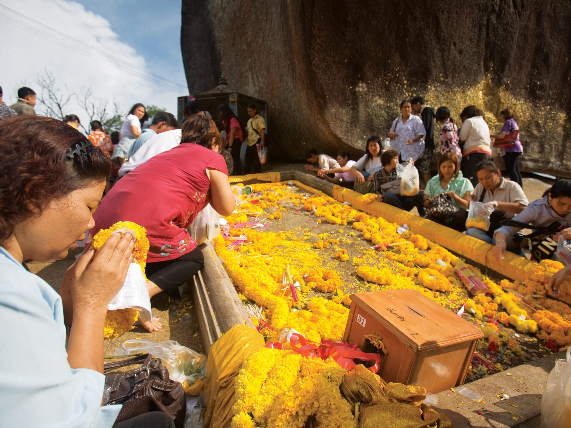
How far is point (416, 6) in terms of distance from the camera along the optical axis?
825cm

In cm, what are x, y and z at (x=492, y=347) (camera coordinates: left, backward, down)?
(-169, -256, 109)

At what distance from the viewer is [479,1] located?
8.62 meters

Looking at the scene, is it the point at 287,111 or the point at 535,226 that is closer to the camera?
the point at 535,226

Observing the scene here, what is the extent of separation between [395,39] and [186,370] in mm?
9221

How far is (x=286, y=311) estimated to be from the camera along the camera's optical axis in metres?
2.75

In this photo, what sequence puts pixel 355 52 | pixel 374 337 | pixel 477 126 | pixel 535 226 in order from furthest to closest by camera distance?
1. pixel 355 52
2. pixel 477 126
3. pixel 535 226
4. pixel 374 337

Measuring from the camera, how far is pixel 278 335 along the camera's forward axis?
2208 millimetres

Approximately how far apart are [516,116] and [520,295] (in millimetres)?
8658

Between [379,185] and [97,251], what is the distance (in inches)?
209

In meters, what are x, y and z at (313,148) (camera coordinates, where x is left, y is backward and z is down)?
(-0.87, -9.88, -2.06)

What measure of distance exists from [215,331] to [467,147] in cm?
596

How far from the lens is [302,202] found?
647cm

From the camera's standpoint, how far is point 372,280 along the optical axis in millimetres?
3486

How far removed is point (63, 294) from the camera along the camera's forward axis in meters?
1.56

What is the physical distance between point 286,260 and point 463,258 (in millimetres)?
2363

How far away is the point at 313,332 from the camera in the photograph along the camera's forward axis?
2373 mm

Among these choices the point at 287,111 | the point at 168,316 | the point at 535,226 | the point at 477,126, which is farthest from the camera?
the point at 287,111

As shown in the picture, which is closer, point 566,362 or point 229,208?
point 566,362

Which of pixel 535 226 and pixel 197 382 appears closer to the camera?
pixel 197 382

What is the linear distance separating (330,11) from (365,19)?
3.08 ft

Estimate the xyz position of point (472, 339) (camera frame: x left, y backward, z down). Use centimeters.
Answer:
(-107, -180, 72)

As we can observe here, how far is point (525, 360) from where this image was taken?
251 centimetres
